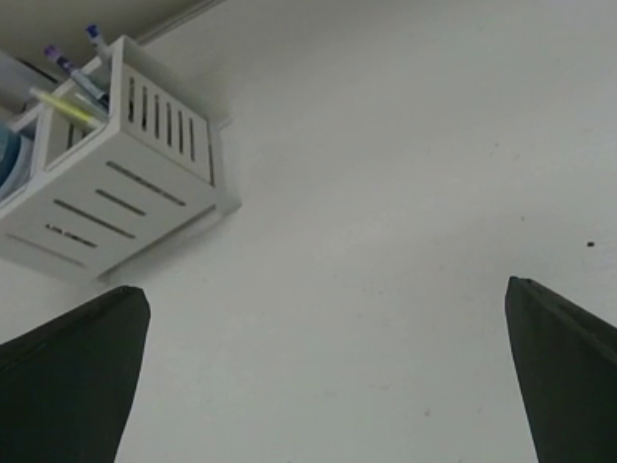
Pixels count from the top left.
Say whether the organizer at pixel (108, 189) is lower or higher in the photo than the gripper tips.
higher
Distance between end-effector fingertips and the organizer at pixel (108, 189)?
0.377 meters
